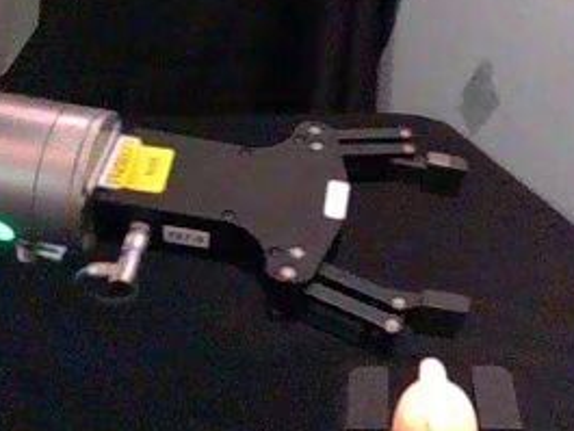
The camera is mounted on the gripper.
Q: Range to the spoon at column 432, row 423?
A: Around 14.5 centimeters.
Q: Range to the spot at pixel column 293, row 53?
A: Around 99.1 centimeters.
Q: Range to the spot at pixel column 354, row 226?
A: Around 63.5 centimeters.
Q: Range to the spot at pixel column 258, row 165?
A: Around 35.2 centimeters.
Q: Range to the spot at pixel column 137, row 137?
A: Around 35.7 centimeters.
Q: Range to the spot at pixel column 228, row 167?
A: Around 35.0 centimeters.
